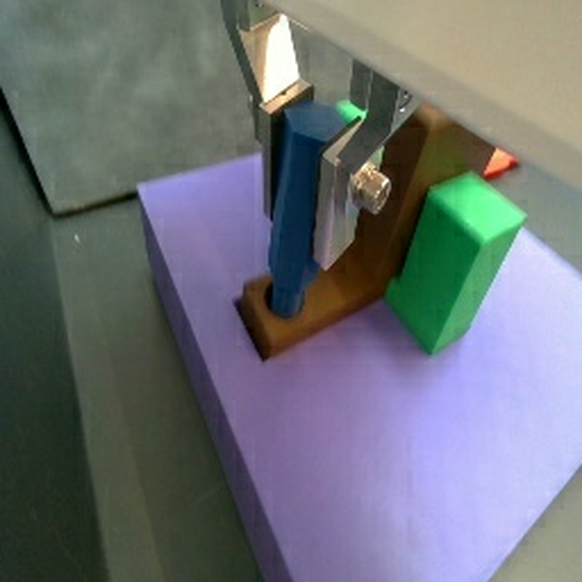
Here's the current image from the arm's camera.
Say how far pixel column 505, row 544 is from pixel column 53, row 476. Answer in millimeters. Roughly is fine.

184 mm

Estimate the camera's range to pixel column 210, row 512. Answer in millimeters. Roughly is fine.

177 mm

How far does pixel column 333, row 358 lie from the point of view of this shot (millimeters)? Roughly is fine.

170 mm

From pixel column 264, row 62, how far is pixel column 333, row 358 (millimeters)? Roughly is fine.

101 mm

